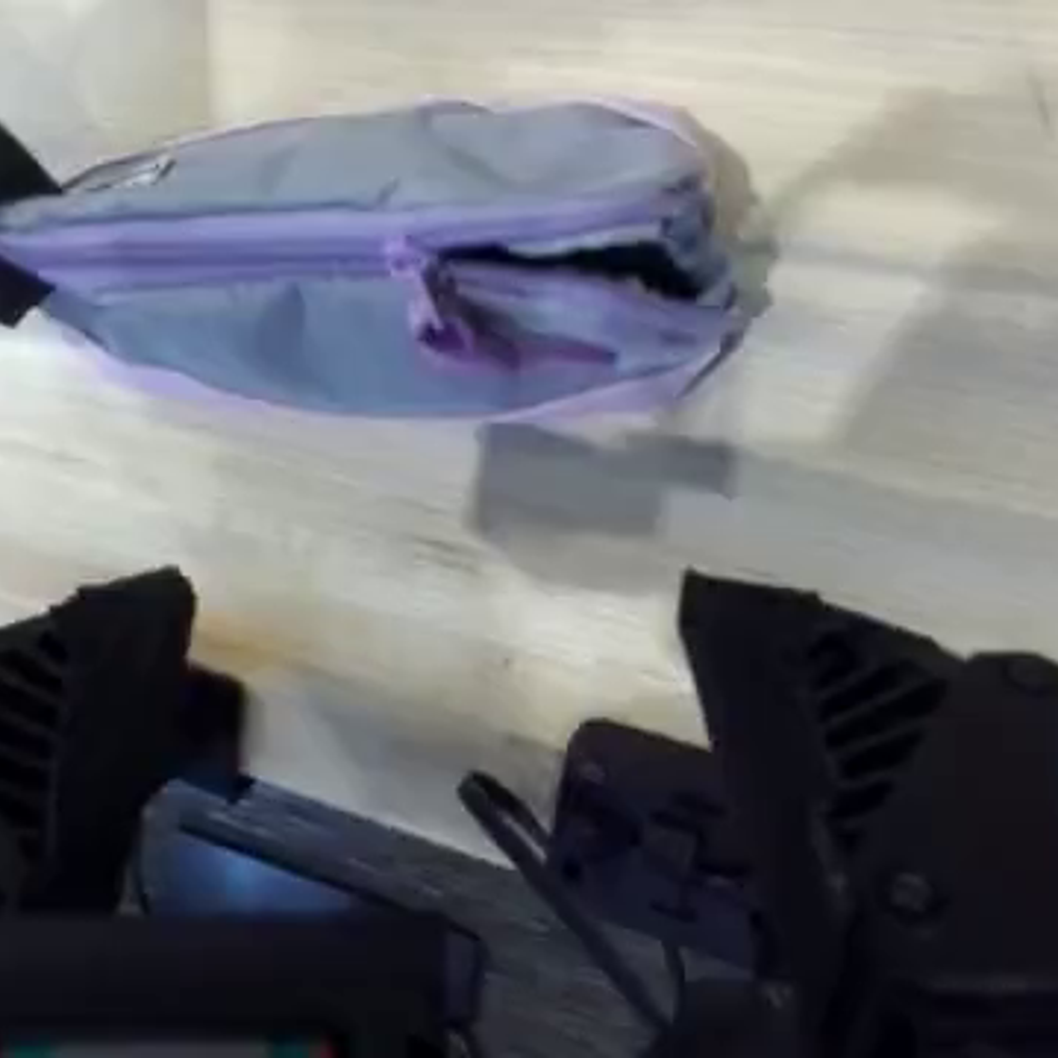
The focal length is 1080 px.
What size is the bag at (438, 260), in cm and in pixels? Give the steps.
Real size ~ 17.9 cm
Endpoints: (7, 260), (724, 260)
Size in pixels = 724 - 7 = 717 px
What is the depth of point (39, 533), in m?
0.415
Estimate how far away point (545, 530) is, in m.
0.344
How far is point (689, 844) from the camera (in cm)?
34.0
